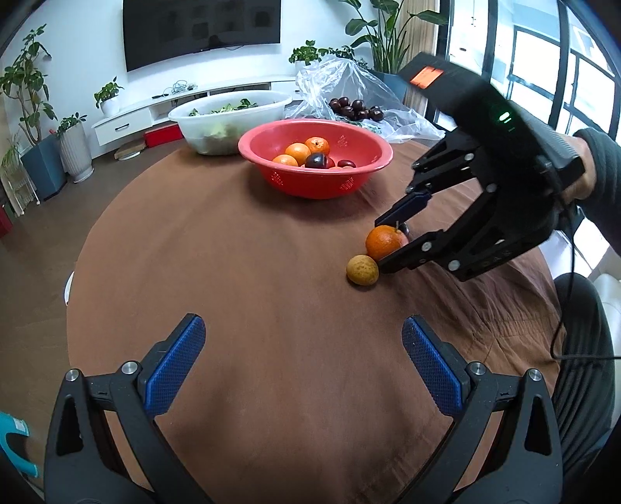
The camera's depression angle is 47 deg.
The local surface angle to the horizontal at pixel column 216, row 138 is 75 deg.
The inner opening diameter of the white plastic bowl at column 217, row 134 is 220 millimetres.
